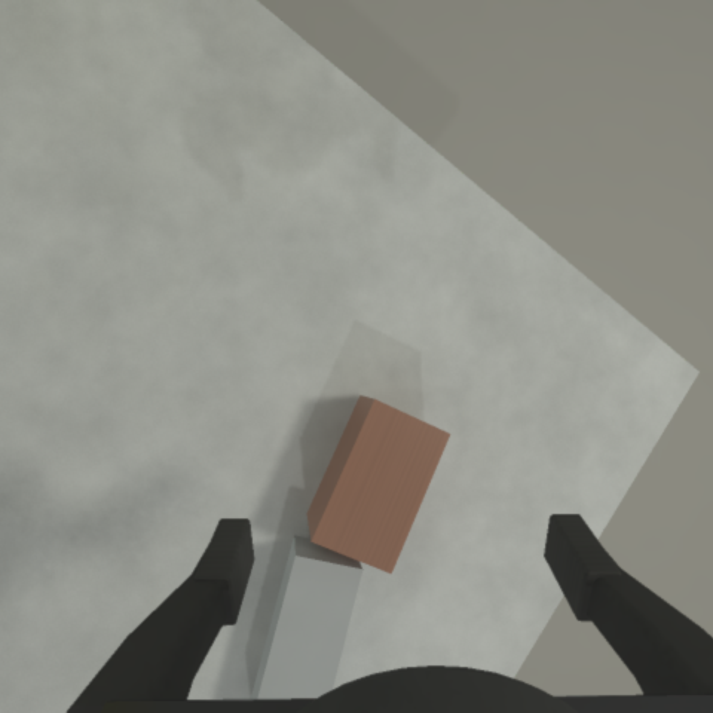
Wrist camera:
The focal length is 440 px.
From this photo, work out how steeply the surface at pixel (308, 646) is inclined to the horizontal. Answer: 0°
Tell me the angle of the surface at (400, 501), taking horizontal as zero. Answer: 0°
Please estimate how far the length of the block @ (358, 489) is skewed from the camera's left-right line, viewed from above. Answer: 65°
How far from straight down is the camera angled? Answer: 9°
